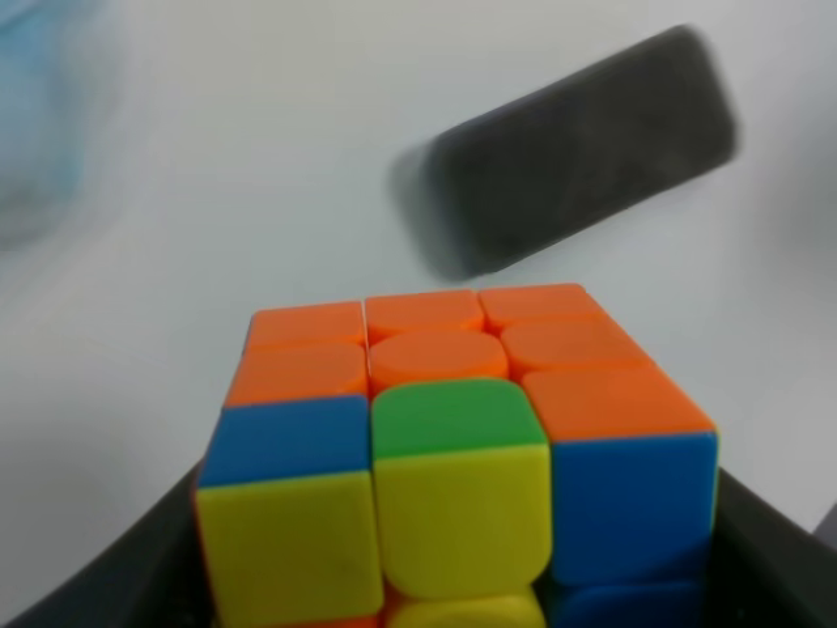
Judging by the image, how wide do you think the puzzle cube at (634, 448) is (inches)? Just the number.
0.7

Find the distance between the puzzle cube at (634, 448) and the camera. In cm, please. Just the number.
8.2

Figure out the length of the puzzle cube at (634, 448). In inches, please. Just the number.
1.0

